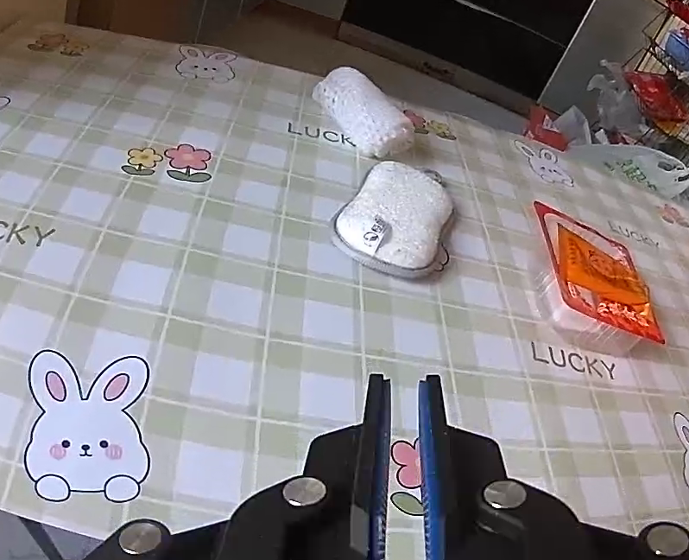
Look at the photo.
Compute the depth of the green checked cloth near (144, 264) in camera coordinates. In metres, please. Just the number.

0.354

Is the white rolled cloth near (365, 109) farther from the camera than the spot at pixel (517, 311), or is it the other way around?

white rolled cloth near (365, 109)

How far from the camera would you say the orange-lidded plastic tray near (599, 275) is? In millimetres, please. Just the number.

422

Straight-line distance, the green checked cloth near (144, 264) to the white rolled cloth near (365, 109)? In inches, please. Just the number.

11.1

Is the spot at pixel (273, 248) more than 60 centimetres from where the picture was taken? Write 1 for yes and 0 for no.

0

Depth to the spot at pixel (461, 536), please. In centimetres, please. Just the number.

7.2

